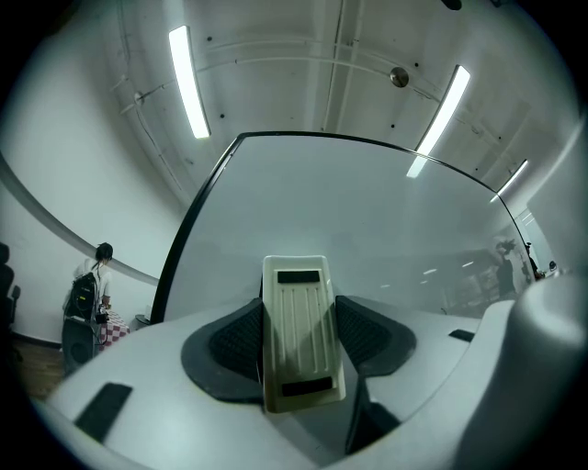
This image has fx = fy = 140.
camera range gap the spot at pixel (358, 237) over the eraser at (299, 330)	3.0 inches
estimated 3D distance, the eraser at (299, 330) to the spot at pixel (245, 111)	91.6 inches
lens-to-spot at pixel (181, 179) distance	78.7 inches
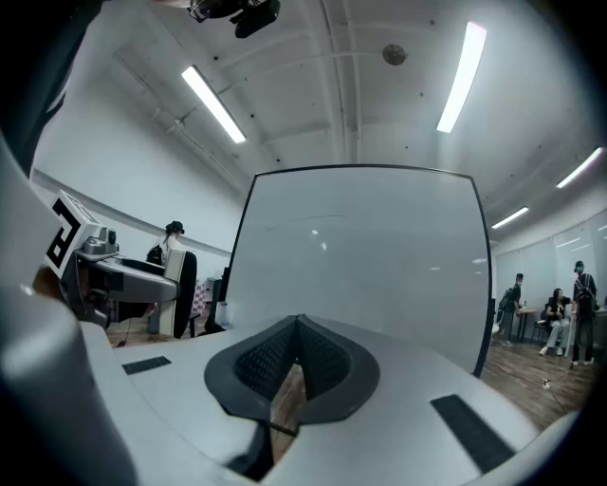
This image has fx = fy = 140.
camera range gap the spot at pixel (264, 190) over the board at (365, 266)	10.3 inches
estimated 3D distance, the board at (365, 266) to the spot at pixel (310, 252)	8.9 inches
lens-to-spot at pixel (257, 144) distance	92.4 inches
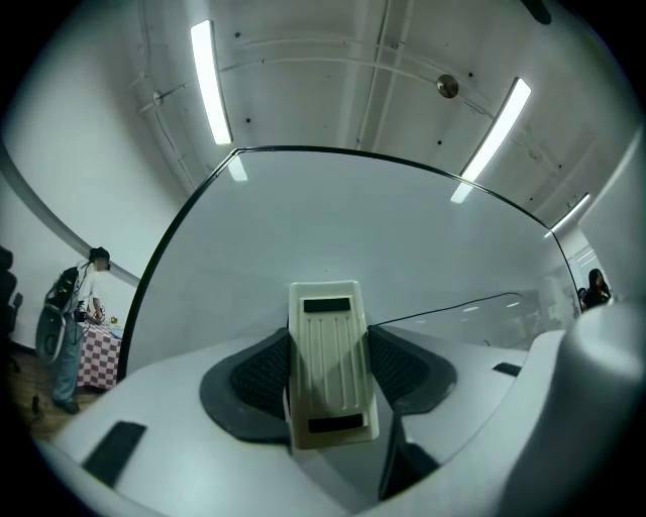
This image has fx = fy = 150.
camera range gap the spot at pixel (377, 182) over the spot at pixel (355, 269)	3.1 inches
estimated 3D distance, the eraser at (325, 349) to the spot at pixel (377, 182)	9.7 inches
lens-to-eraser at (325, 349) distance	3.4 inches
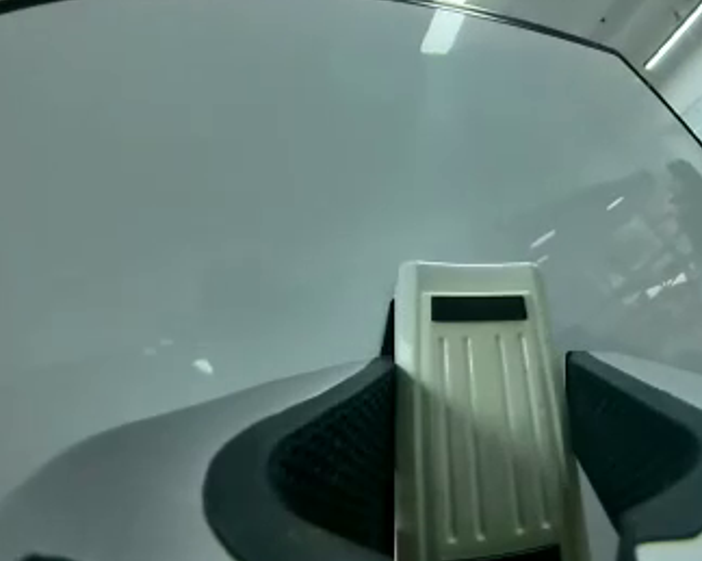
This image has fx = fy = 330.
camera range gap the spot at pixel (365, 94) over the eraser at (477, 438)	3.8 inches
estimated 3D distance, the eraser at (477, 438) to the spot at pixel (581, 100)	13.8 inches
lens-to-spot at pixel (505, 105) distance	8.3 inches
